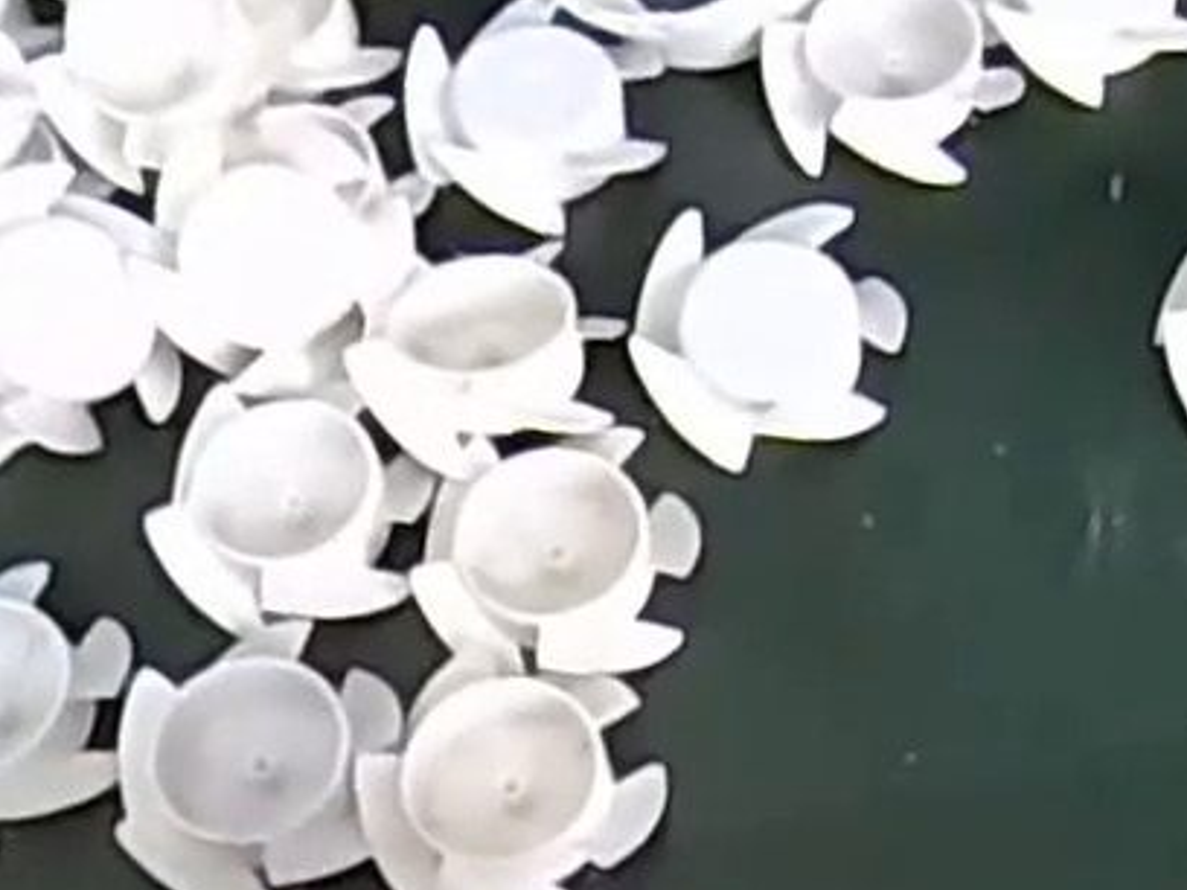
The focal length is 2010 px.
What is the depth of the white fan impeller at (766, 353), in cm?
31.0
